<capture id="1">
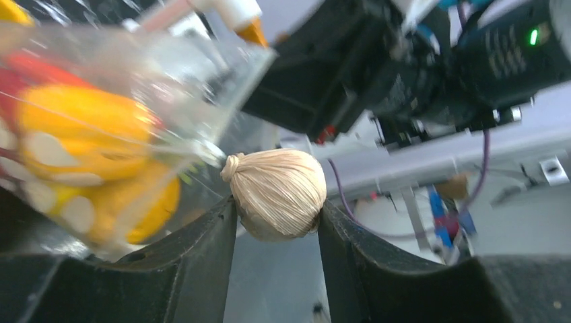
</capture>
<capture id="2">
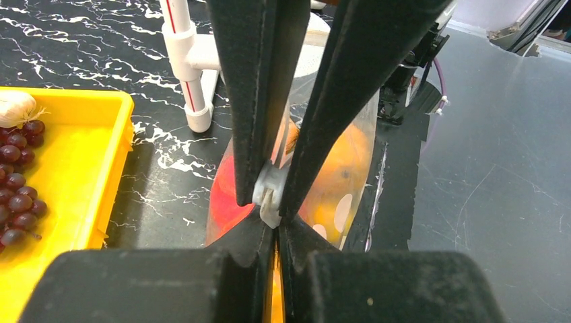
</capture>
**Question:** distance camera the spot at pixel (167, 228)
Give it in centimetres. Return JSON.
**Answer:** {"result_cm": 36.5}

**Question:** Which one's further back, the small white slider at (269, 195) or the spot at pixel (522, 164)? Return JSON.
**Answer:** {"result": "spot at pixel (522, 164)"}

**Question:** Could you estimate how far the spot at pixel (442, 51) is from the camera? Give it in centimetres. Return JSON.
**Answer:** {"result_cm": 61.8}

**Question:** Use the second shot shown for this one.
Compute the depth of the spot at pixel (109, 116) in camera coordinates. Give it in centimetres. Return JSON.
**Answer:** {"result_cm": 41.4}

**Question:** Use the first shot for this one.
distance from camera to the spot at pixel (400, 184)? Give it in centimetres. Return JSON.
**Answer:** {"result_cm": 83.6}

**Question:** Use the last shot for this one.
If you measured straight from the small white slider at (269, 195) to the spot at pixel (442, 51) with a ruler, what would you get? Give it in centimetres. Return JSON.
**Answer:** {"result_cm": 68.1}

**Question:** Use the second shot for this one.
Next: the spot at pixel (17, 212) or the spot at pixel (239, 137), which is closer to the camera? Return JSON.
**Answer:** {"result": "spot at pixel (239, 137)"}

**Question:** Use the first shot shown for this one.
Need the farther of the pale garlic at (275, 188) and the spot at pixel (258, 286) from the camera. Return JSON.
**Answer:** {"result": "spot at pixel (258, 286)"}

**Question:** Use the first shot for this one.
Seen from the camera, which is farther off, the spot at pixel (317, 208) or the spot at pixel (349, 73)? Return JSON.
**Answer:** {"result": "spot at pixel (349, 73)"}

